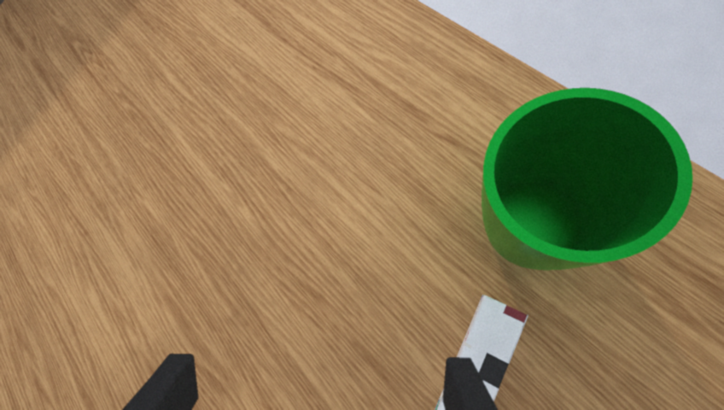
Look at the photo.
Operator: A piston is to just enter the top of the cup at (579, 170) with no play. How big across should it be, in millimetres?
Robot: About 60mm
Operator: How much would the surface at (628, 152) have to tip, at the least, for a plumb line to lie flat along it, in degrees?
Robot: About 1 degree
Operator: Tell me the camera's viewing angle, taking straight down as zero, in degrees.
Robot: About 22 degrees
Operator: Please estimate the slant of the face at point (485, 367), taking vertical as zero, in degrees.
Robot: About 90 degrees
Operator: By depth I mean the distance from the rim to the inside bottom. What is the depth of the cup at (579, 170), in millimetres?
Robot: About 102mm
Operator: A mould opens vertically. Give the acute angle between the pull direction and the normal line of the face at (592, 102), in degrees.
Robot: About 89 degrees
